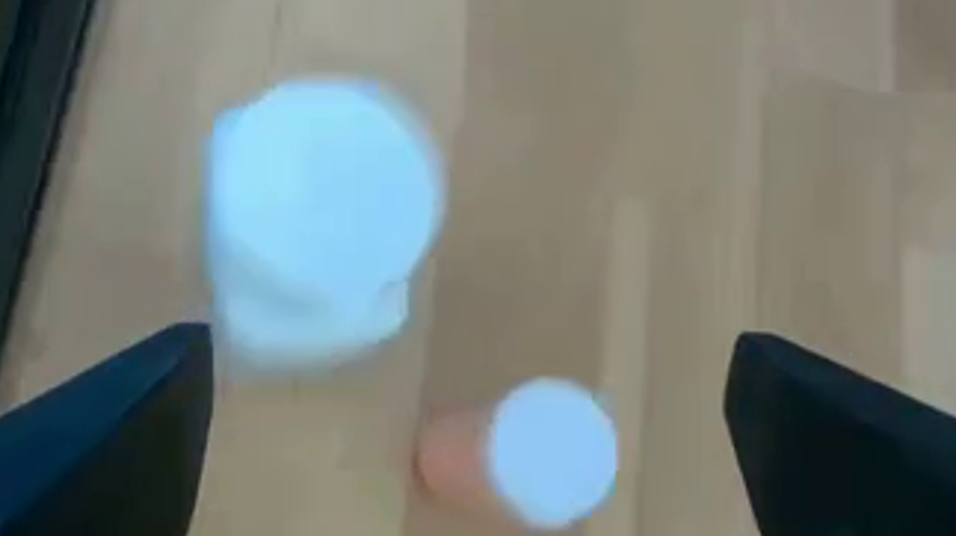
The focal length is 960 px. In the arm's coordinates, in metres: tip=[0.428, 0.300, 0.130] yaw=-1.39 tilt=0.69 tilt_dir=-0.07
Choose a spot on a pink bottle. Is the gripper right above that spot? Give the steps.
Pink bottle: at (513, 451)
Spot straight below the gripper: (321, 454)
Offset right in the picture ≈ 0.029 m
Offset up in the picture ≈ -0.003 m
Picture right, in the arm's axes = (cos(yaw), sin(yaw)) = (cos(-1.39), sin(-1.39)) = (0.180, -0.984)
Picture up, in the arm's axes = (-sin(yaw), cos(yaw)) = (0.984, 0.180)
Move = offset right × picture right + offset up × picture up = 0.029 × (0.180, -0.984) + (-0.003) × (0.984, 0.180) = (0.002, -0.029) m
New position = tip + move = (0.428, 0.300) + (0.002, -0.029) = (0.430, 0.271) m
Length of the move = √(0.002² + (-0.029)²) = 0.029 m
Lined up (within 0.02 m)? 0.029 ≥ 0.02, so no
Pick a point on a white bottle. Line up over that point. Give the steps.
White bottle: at (318, 214)
Spot straight below the gripper: (321, 454)
Offset right in the picture ≈ -0.012 m
Offset up in the picture ≈ 0.033 m
Picture right, in the arm's axes = (cos(yaw), sin(yaw)) = (cos(-1.39), sin(-1.39)) = (0.180, -0.984)
Picture up, in the arm's axes = (-sin(yaw), cos(yaw)) = (0.984, 0.180)
Move = offset right × picture right + offset up × picture up = -0.012 × (0.180, -0.984) + 0.033 × (0.984, 0.180) = (0.030, 0.018) m
New position = tip + move = (0.428, 0.300) + (0.030, 0.018) = (0.458, 0.318) m
Length of the move = √(0.030² + 0.018²) = 0.035 m
Lined up before the move (within 0.02 m)? 0.035 ≥ 0.02, so no
